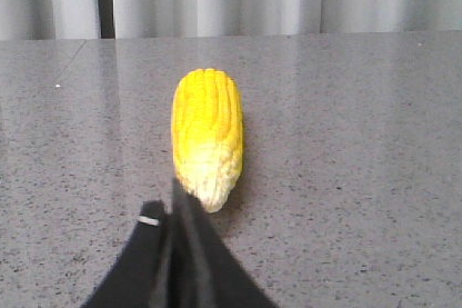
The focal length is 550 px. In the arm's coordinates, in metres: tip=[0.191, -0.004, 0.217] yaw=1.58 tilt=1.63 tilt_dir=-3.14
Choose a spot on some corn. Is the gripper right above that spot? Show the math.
Corn: pixel (209, 135)
Where the gripper would land: below the picture
Error right in the picture ≈ 0.019 m
Error up in the picture ≈ 0.204 m
Picture right, in the arm's axes = (cos(yaw), sin(yaw)) = (cos(1.58), sin(1.58)) = (-0.009, 1.000)
Picture up, in the arm's axes = (-sin(yaw), cos(yaw)) = (-1.000, -0.009)
Move = error right · picture right + error up · picture up = 0.019 · (-0.009, 1.000) + 0.204 · (-1.000, -0.009) = (-0.204, 0.017) m
Goal = tip + move = (0.191, -0.004) + (-0.204, 0.017) = (-0.013, 0.013) m
Distance to move = √((-0.204)² + 0.017²) = 0.205 m
Lined up (within 0.02 m)? 0.205 ≥ 0.02, so no
